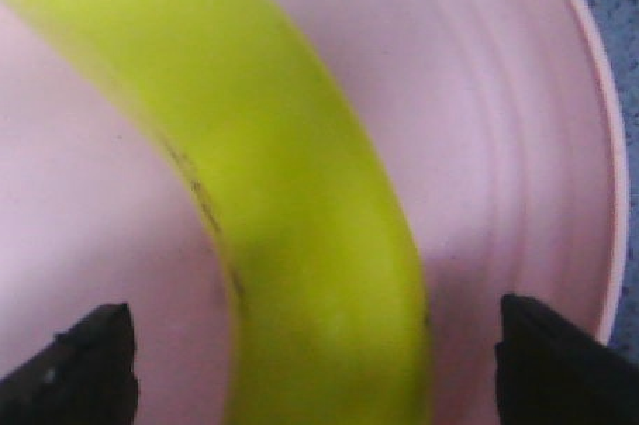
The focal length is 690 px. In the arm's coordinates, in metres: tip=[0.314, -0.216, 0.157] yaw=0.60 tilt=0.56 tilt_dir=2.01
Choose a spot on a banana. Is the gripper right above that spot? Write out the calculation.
Banana: at (285, 242)
Going straight down, the gripper lands at: (308, 380)
Gap right in the picture ≈ -0.005 m
Gap up in the picture ≈ 0.024 m
Picture right, in the arm's axes = (cos(yaw), sin(yaw)) = (cos(0.60), sin(0.60)) = (0.825, 0.565)
Picture up, in the arm's axes = (-sin(yaw), cos(yaw)) = (-0.565, 0.825)
Move = gap right × picture right + gap up × picture up = -0.005 × (0.825, 0.565) + 0.024 × (-0.565, 0.825) = (-0.018, 0.017) m
New position = tip + move = (0.314, -0.216) + (-0.018, 0.017) = (0.296, -0.199) m
Length of the move = √((-0.018)² + 0.017²) = 0.025 m
Lined up (within 0.02 m)? 0.025 ≥ 0.02, so no
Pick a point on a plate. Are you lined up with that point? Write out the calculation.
Plate: at (3, 158)
Going straight down, the gripper lands at: (308, 380)
Gap right in the picture ≈ -0.064 m
Gap up in the picture ≈ 0.043 m
Picture right, in the arm's axes = (cos(yaw), sin(yaw)) = (cos(0.60), sin(0.60)) = (0.825, 0.565)
Picture up, in the arm's axes = (-sin(yaw), cos(yaw)) = (-0.565, 0.825)
Move = gap right × picture right + gap up × picture up = -0.064 × (0.825, 0.565) + 0.043 × (-0.565, 0.825) = (-0.077, -0.001) m
New position = tip + move = (0.314, -0.216) + (-0.077, -0.001) = (0.237, -0.217) m
Length of the move = √((-0.077)² + (-0.001)²) = 0.077 m
Lined up (within 0.02 m)? 0.077 ≥ 0.02, so no
